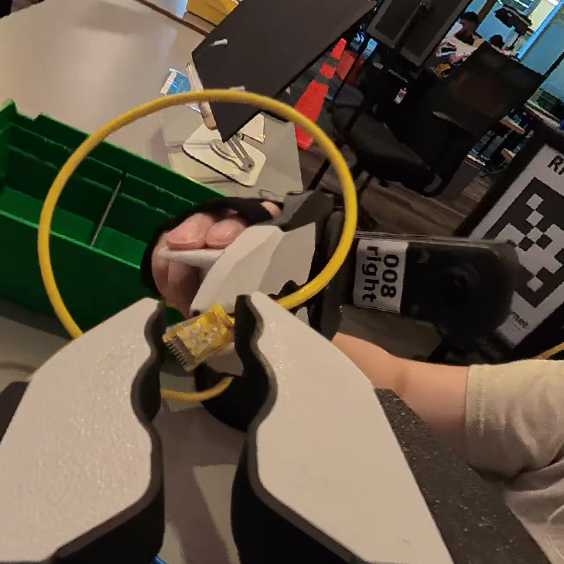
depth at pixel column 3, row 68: 860 millimetres.
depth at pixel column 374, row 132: 2592 millimetres.
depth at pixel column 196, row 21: 1861 millimetres.
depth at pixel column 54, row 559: 55 millimetres.
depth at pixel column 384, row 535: 66 millimetres.
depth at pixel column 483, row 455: 474 millimetres.
